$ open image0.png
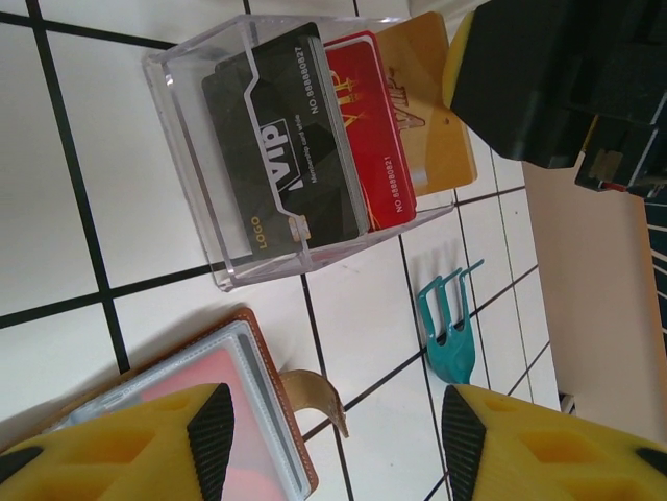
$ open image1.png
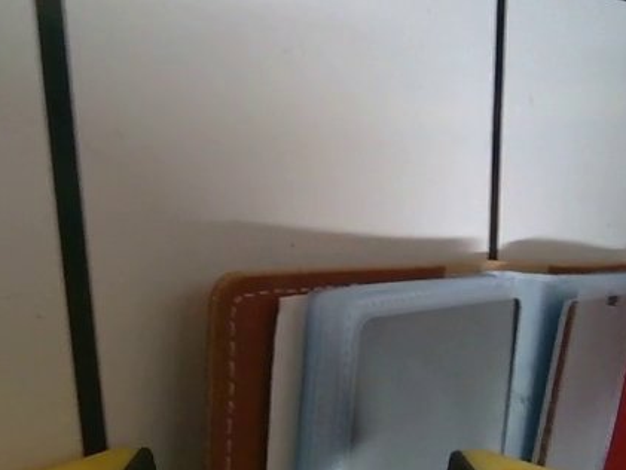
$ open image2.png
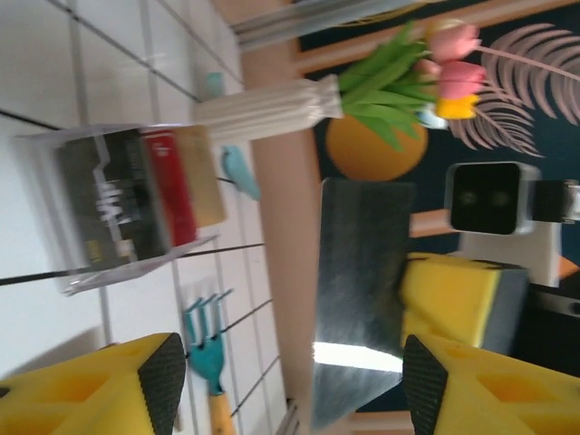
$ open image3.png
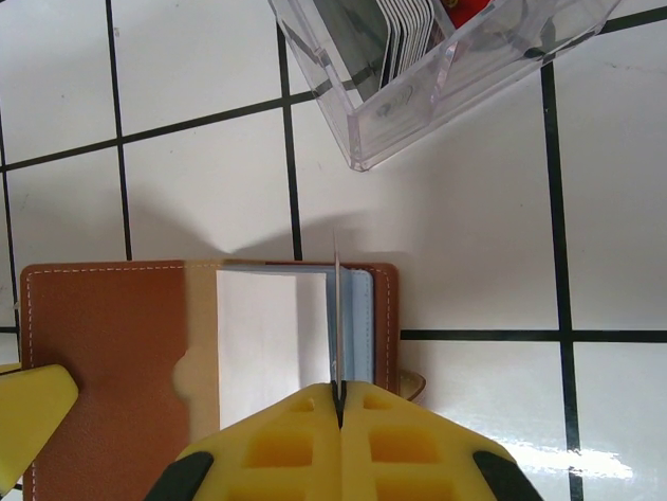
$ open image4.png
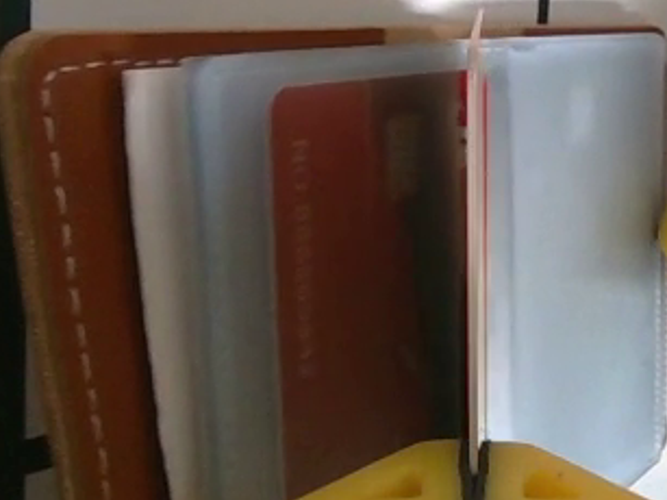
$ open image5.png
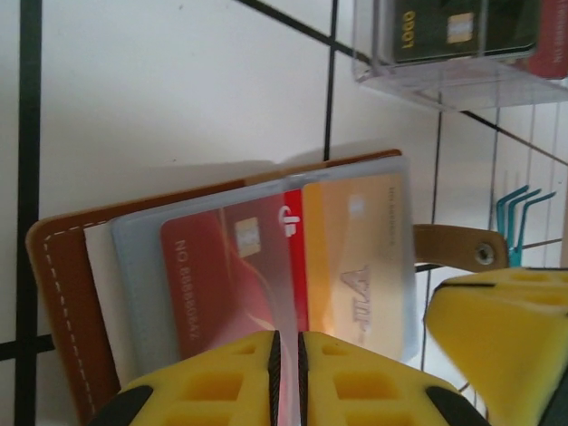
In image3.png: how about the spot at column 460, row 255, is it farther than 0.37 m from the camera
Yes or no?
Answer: No
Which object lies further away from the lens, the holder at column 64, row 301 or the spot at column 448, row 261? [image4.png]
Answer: spot at column 448, row 261
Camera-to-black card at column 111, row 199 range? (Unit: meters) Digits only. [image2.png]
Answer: 0.243
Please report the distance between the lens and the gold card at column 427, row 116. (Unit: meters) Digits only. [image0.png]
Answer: 0.207
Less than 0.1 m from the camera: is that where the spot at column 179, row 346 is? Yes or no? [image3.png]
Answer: No
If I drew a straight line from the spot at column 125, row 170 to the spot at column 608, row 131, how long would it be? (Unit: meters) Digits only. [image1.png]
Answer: 0.144
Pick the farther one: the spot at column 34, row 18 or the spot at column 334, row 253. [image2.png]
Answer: spot at column 34, row 18
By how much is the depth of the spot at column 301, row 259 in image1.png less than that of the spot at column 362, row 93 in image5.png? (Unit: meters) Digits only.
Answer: 0.050
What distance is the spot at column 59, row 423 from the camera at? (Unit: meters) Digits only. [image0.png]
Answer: 0.139
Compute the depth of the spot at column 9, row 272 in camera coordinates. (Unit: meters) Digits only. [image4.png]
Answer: 0.097
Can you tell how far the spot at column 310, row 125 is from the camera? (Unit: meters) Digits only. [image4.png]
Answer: 0.100
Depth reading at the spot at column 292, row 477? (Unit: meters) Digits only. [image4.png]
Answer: 0.106
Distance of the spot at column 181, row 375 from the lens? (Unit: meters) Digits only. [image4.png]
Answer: 0.096
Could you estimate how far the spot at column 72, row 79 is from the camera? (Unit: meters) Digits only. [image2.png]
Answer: 0.270
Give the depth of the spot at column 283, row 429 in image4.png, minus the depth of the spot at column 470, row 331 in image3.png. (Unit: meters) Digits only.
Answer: -0.048
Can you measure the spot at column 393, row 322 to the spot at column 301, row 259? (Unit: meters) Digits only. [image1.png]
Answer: 0.020
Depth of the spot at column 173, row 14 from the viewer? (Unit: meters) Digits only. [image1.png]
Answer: 0.090
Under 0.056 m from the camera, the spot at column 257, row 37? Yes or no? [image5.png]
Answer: No
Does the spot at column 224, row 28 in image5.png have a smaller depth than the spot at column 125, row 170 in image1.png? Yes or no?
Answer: No
